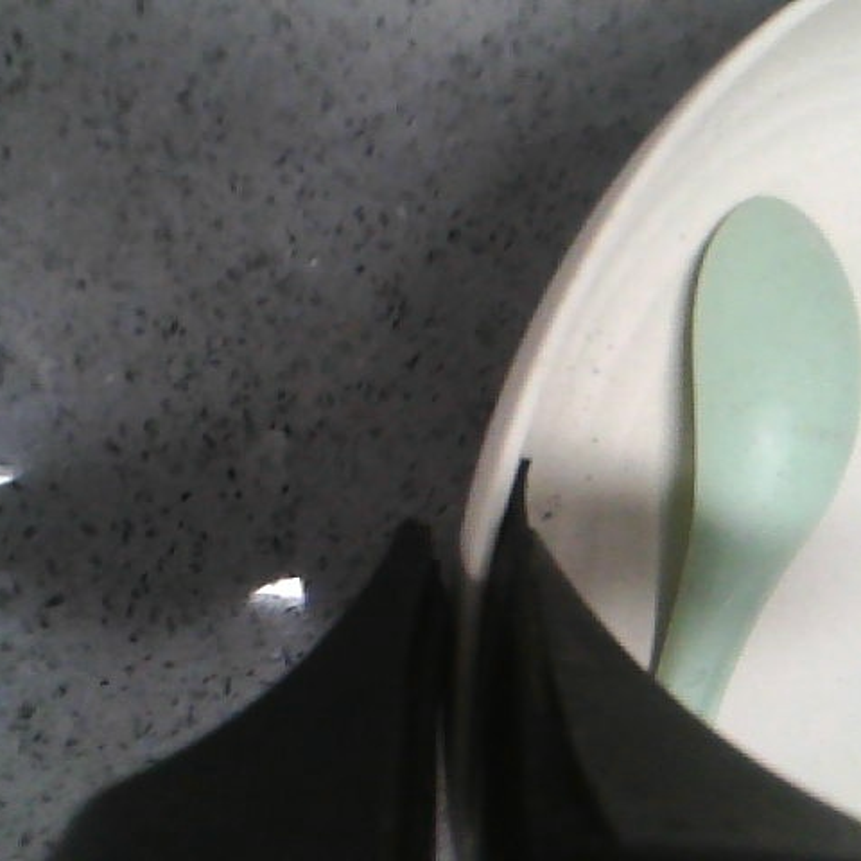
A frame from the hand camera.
- Measure the teal-green curved utensil for me, longest side. No need to be exact. Write numbers in words.
- eighty-nine millimetres
